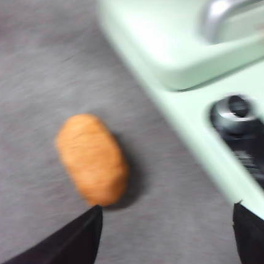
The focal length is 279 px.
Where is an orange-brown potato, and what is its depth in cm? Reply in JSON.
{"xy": [91, 158], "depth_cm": 24.9}
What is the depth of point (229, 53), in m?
0.271
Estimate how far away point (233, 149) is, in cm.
24.5
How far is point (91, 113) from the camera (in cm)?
33.0
